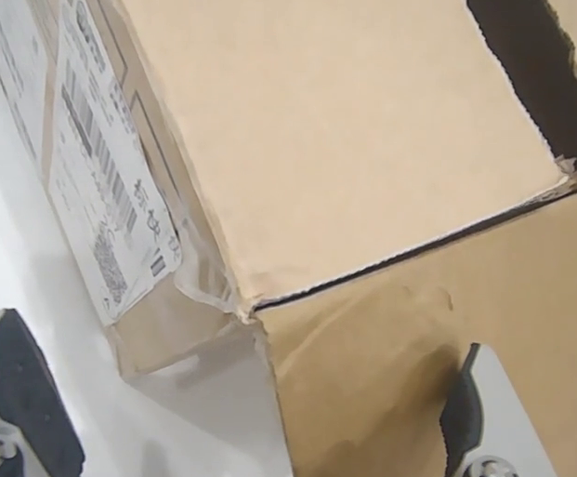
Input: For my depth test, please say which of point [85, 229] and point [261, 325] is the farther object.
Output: point [85, 229]
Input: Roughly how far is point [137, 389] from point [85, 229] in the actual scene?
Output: around 90 millimeters
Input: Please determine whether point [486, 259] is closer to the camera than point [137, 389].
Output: yes
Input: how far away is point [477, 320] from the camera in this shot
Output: around 130 millimeters
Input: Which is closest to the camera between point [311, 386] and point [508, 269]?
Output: point [311, 386]
